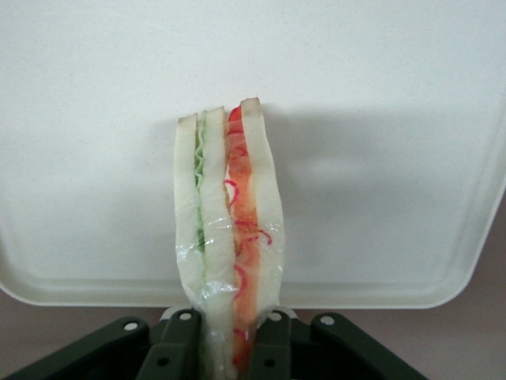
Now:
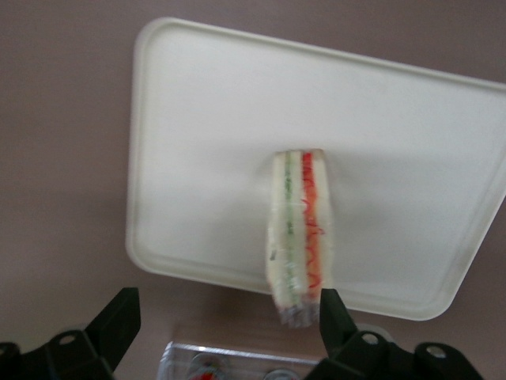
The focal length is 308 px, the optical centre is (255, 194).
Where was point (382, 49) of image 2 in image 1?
out of view
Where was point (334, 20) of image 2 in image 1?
out of view
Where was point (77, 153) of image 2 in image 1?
out of view
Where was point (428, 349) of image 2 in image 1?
on the gripper
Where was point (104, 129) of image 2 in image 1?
out of view
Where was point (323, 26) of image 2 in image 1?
out of view
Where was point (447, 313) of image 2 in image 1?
[465, 291]
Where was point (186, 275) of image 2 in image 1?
[93, 300]
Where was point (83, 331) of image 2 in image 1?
on the gripper
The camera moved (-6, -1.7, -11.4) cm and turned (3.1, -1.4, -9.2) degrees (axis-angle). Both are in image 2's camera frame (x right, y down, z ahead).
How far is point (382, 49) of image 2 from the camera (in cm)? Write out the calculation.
In image 1: out of view, so can't triangulate
Depth by eye ~ 27.7 cm
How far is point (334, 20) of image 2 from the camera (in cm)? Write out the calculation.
In image 1: out of view, so can't triangulate
Depth by eye ~ 27.1 cm
